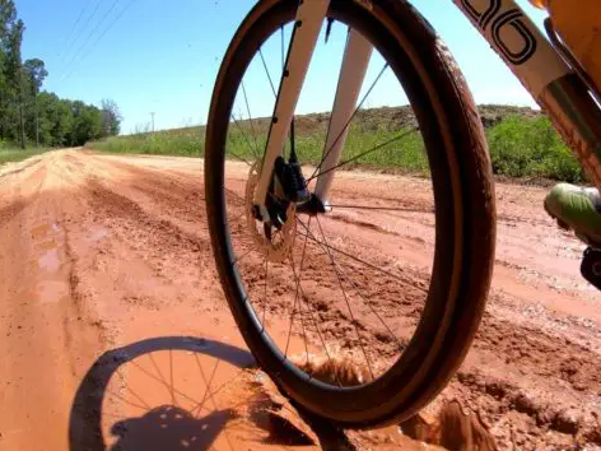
Query: Depth reading at the disc brake rotor near (270, 232)? Answer in centimeters. Leave out the unit.
Result: 88.5
Query: Measure the disc brake rotor near (270, 232) for me, longest side. Answer in centimeters. Leave out the unit.
Result: 13.7
